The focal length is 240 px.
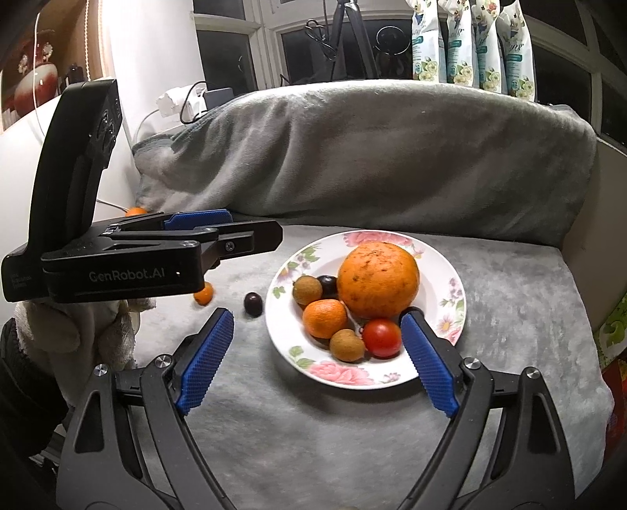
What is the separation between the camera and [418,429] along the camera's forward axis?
123 millimetres

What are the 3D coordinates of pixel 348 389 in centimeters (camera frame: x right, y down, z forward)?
(2.5, 11.0, 16.2)

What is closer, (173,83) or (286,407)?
(286,407)

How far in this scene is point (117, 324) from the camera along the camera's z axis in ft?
0.340

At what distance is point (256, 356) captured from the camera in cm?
19.8

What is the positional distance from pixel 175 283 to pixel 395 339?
0.152 meters

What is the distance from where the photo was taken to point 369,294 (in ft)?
0.582

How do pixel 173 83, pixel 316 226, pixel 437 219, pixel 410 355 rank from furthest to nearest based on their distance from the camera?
pixel 173 83 > pixel 316 226 > pixel 437 219 > pixel 410 355

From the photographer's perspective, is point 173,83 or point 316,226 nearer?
point 316,226

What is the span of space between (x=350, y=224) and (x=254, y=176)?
0.500 feet

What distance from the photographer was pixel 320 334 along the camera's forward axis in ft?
0.608

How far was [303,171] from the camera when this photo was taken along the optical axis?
298mm

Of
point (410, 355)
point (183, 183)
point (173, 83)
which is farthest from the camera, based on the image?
point (173, 83)

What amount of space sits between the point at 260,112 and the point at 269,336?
0.897 ft

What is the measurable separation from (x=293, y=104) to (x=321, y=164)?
8.3cm

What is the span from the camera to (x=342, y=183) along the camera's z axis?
0.294 meters

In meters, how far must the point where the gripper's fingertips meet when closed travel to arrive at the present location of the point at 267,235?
0.053

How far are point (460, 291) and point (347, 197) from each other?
0.186 m

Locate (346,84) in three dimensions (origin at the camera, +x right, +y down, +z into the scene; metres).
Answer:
(0.037, -0.190, 0.234)

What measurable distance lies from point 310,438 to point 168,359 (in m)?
0.124

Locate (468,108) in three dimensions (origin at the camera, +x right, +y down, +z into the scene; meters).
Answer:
(0.166, -0.151, 0.190)

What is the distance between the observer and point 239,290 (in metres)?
0.268

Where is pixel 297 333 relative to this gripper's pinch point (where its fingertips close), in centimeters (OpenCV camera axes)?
(-1.6, 3.6, 6.6)

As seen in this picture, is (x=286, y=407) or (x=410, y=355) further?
(x=286, y=407)

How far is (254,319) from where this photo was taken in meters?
0.234

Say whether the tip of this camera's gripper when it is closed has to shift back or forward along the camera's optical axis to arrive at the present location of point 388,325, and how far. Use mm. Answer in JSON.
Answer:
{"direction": "forward", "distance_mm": 43}

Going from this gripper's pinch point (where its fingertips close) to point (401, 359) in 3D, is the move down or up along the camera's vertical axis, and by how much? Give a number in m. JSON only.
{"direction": "down", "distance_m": 0.048}
